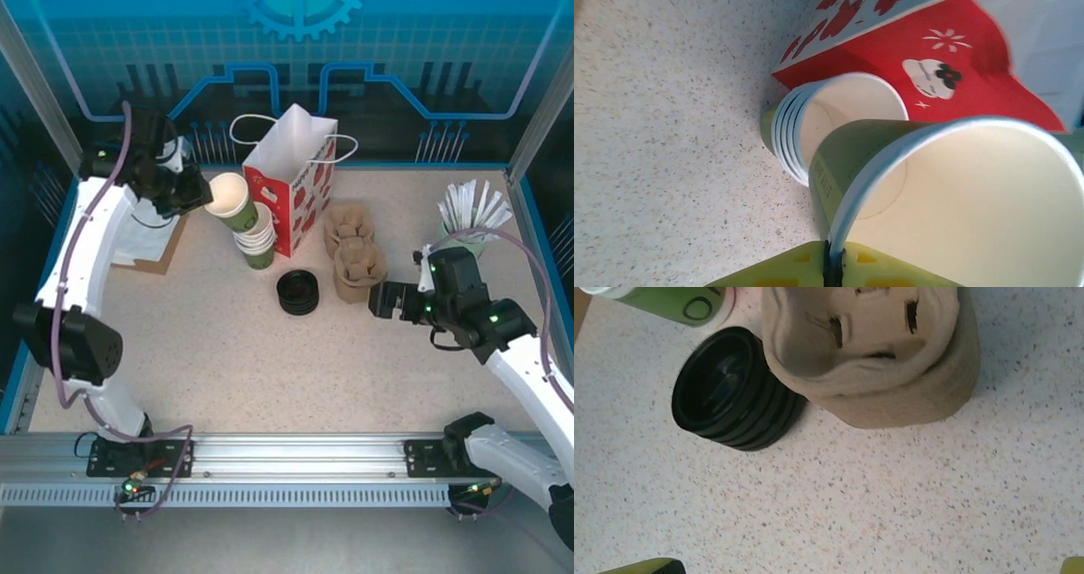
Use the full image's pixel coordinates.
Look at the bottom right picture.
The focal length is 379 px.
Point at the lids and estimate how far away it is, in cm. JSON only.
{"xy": [732, 403], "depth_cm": 26.4}
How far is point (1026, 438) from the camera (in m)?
0.258
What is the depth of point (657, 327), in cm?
42.4
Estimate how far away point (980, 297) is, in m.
0.290
